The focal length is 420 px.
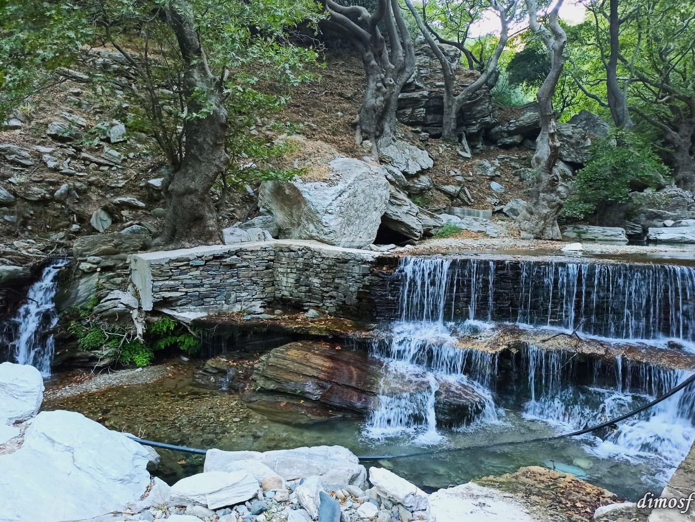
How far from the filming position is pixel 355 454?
4.46 m

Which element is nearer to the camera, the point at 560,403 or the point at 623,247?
the point at 560,403

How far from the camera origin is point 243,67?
12.6m

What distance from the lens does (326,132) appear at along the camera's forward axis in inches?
486

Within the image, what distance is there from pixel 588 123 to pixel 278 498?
16089 millimetres

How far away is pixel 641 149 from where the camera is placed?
1153 centimetres

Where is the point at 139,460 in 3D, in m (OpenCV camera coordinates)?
(-1.51, 1.45, 3.03)

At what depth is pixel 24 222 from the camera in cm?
877

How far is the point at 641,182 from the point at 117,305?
13.2 m

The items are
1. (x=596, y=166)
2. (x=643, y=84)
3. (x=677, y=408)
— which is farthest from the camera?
(x=643, y=84)

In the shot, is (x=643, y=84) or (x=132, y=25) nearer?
(x=132, y=25)

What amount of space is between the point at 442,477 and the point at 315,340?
286cm

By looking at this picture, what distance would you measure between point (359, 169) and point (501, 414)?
570 cm

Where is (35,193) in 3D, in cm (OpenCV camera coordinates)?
(-673, -146, 900)

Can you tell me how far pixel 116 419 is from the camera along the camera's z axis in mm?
5059

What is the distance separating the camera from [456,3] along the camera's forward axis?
52.1 ft

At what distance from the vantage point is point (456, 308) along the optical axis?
22.4 feet

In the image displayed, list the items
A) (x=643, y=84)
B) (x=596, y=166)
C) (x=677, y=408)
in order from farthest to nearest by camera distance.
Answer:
(x=643, y=84) > (x=596, y=166) > (x=677, y=408)

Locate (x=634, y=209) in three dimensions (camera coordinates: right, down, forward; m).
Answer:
(7.68, -1.38, 11.14)

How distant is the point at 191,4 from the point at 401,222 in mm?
6067

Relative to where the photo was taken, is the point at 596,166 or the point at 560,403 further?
the point at 596,166

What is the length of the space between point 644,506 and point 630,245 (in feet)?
28.3

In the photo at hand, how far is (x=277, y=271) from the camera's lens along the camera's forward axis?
761cm
